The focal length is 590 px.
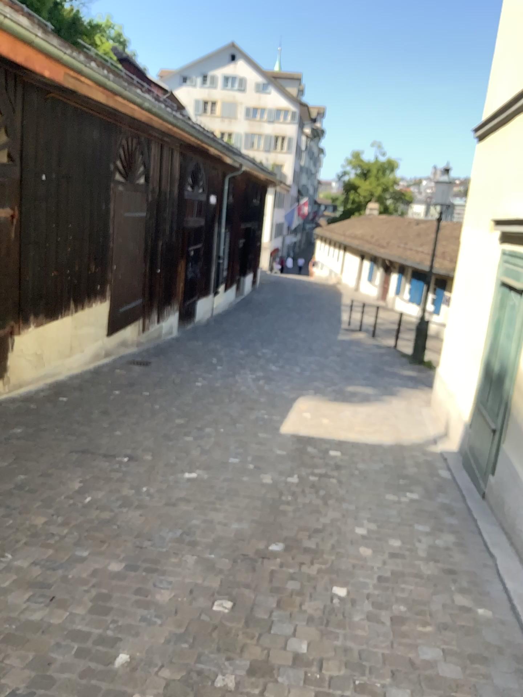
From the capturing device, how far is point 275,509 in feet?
13.1

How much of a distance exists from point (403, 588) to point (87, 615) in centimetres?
158

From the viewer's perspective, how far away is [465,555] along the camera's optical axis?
3.50 m

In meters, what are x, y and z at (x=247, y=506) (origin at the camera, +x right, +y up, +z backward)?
(-0.10, -1.10, -4.02)

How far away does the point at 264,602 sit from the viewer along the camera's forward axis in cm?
280

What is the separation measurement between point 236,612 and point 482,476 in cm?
260

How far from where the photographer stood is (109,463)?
182 inches

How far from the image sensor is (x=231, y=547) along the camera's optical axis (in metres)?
3.36

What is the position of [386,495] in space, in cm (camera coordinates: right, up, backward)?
(93, -112, -441)

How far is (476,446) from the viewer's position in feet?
15.8

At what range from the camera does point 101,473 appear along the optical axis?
4363mm

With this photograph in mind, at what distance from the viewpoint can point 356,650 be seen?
247 centimetres

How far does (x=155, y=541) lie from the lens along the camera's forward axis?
3336 millimetres

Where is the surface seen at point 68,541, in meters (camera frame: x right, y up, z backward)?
(-1.08, -1.08, -3.25)

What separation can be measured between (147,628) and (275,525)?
1.36m
